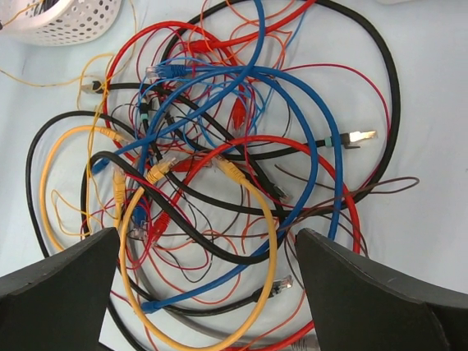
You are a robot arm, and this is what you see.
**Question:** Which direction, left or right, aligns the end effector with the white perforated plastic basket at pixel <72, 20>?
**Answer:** Pretty sure it's left.

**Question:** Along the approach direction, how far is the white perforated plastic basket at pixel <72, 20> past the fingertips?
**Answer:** 12.0 in.

